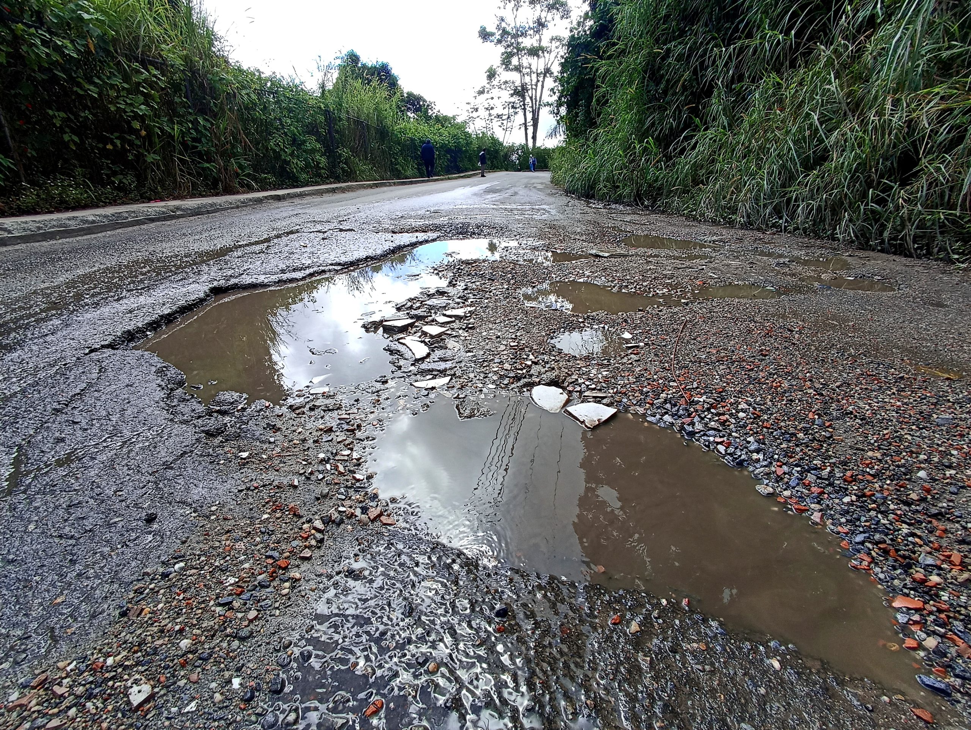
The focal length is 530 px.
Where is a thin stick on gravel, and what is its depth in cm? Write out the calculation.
Location: (673, 359)
Edges: (685, 318), (687, 403)
Apparent span = sqrt((687 - 685)^2 + (403 - 318)^2) = 85 px
Actual span ≈ 34.0 cm
Distance = focal length * actual span / apparent span = 530 * 34.0 / 85 = 212.0 cm
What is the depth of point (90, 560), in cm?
114.4
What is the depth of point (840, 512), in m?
1.294
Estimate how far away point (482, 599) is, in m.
1.112
